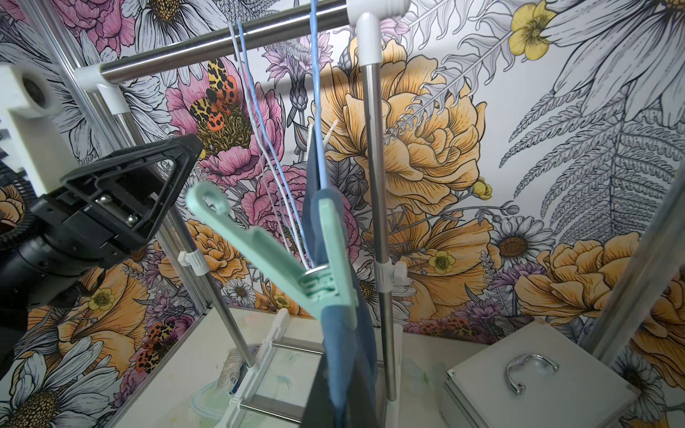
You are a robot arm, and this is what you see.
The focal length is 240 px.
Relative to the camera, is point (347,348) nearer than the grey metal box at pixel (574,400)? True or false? True
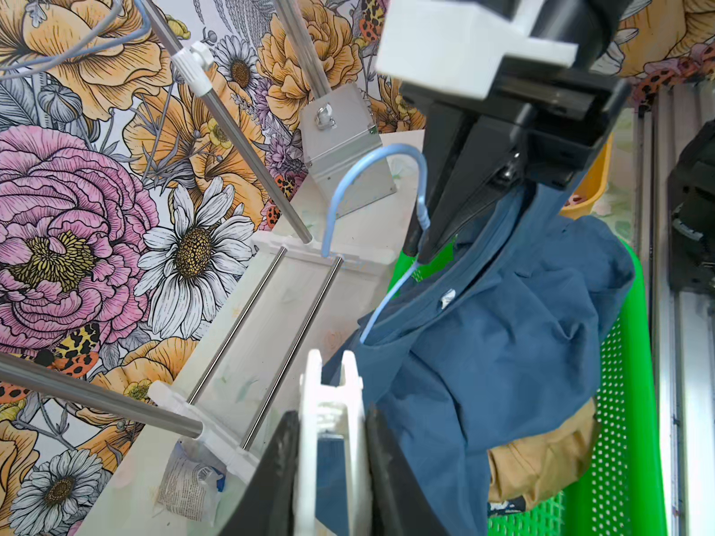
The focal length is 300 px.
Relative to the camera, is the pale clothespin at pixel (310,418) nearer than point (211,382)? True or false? True
